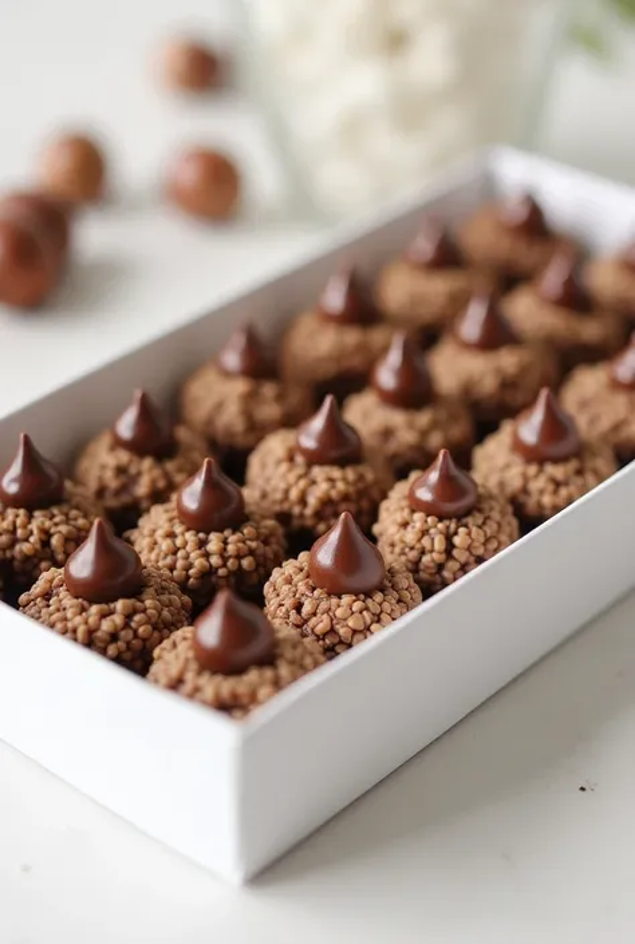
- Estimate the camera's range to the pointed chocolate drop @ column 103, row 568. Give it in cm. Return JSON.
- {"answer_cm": 39.7}
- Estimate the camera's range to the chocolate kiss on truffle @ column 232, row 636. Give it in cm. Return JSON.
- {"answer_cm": 37.7}
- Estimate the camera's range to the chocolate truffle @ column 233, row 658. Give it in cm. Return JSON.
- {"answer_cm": 37.7}
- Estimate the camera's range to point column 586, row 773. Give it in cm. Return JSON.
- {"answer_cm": 41.0}
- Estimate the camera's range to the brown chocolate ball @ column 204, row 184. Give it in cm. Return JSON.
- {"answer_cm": 59.4}
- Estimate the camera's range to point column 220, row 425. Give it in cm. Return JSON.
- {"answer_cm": 47.2}
